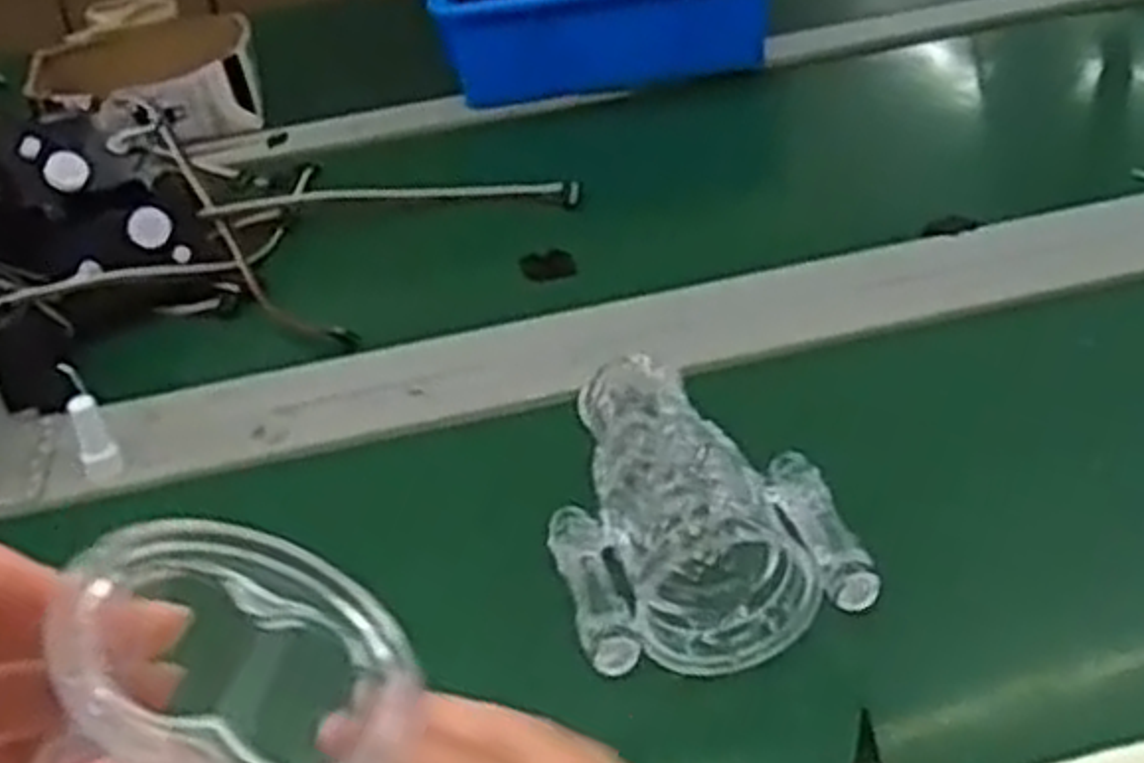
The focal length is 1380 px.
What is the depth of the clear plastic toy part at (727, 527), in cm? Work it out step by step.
Opposite edges: (549, 553), (870, 555)
Actual size ≈ 15.1 cm
Size in the image = √((870 − 549)² + (555 − 553)²) = 321 px
Depth = focal length × actual size / size in the image = 1380 × 15.1 / 321 = 64.9 cm
